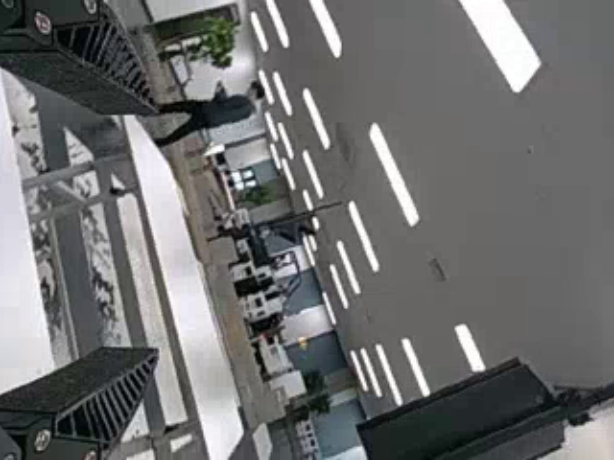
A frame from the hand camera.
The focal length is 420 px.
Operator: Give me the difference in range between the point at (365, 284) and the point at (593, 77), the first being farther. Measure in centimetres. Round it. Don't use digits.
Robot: six hundred forty-six centimetres
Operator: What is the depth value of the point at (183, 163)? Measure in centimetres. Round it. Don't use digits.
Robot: seven hundred twenty-one centimetres
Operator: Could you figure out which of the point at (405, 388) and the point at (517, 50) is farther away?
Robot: the point at (405, 388)
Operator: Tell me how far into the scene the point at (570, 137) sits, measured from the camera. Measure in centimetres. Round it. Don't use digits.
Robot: two hundred twelve centimetres
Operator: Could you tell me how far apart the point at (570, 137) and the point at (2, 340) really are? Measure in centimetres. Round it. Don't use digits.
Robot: two hundred forty-four centimetres
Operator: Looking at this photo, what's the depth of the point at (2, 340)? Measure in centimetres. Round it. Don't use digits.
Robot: forty-five centimetres
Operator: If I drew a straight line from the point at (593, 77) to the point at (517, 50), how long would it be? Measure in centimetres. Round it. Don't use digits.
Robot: fifty centimetres
